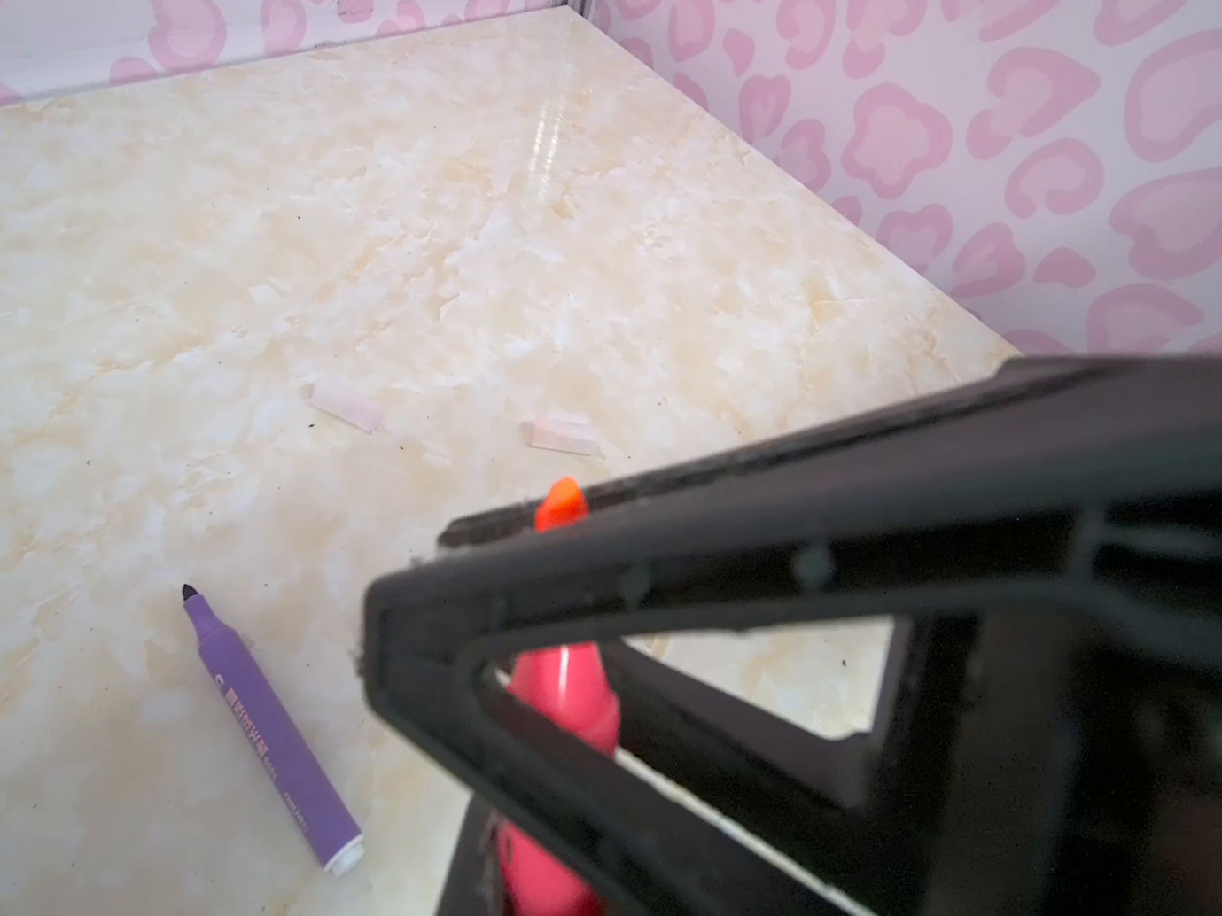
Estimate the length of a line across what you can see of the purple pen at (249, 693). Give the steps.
Physical size ≈ 12.4 cm
Edge pixels: (186, 585), (351, 866)
Size in pixels = √((351 − 186)² + (866 − 585)²) = 326 px
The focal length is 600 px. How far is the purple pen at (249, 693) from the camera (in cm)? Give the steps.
Depth = focal length × physical size / size in pixels = 600 × 12.4 / 326 = 22.8 cm
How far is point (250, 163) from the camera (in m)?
0.402
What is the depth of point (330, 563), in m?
0.274
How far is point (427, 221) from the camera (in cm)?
40.9
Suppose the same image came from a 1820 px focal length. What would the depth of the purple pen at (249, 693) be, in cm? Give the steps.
Depth = focal length × physical size / size in pixels = 1820 × 12.4 / 326 = 69.2 cm
